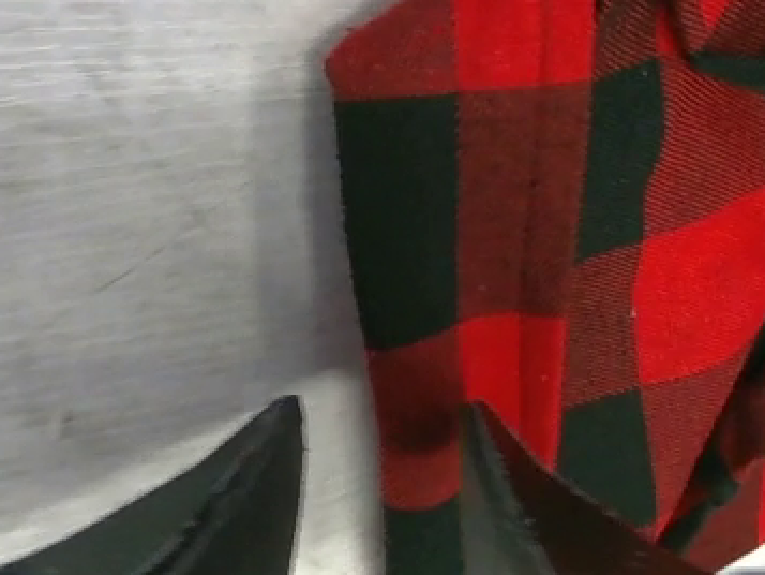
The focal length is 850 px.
What's the sideways correction so the jaws line up with the cloth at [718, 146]?
a: right: 2.5 inches
b: left: 2.5 inches
=> a
After a 0.75 inches push forward along its pointing axis, is the end effector still shy of the cloth?
a: No
b: Yes
=> b
